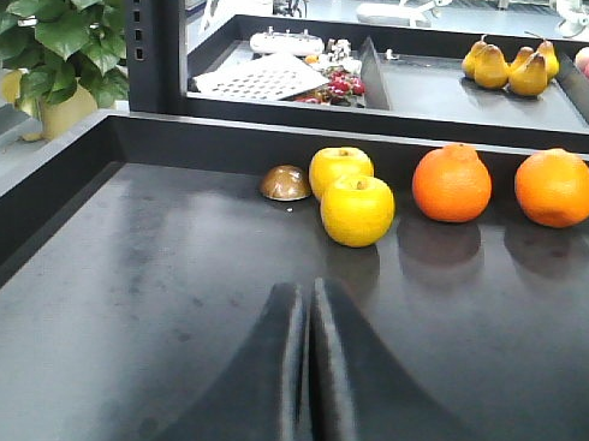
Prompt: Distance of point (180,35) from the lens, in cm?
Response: Depth: 83.7 cm.

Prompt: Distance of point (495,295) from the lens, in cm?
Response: Depth: 61.4 cm.

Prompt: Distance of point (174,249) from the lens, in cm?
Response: Depth: 65.2 cm.

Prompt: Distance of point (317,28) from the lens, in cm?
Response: Depth: 154.6 cm.

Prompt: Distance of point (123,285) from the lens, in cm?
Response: Depth: 58.8 cm.

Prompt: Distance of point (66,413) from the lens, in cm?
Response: Depth: 44.8 cm.

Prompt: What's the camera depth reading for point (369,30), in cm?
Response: I'd say 154.9 cm.

